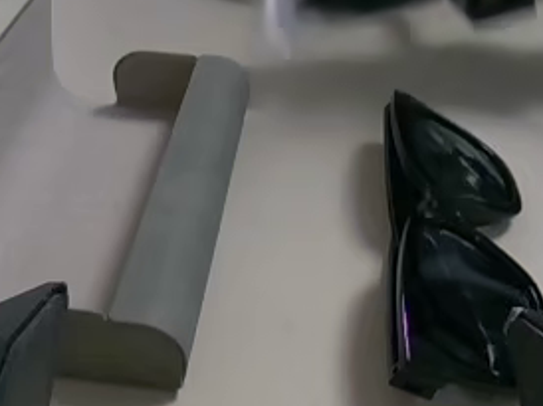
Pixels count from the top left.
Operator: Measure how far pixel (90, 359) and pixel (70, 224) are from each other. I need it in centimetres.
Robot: 7.4
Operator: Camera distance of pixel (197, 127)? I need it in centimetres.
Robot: 28.5
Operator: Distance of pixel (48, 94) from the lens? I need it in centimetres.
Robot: 33.0
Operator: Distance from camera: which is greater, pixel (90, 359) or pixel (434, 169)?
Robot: pixel (434, 169)
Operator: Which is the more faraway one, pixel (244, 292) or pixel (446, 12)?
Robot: pixel (446, 12)
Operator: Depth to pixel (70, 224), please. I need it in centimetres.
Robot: 28.0
